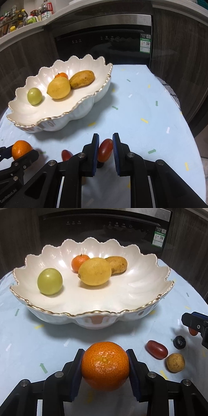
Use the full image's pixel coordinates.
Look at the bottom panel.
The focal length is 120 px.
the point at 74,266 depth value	25 centimeters
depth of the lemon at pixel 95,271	20 centimeters
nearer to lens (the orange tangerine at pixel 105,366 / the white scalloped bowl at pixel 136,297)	the orange tangerine
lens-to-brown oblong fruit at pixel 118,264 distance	25 centimeters
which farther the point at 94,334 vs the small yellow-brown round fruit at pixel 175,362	the point at 94,334
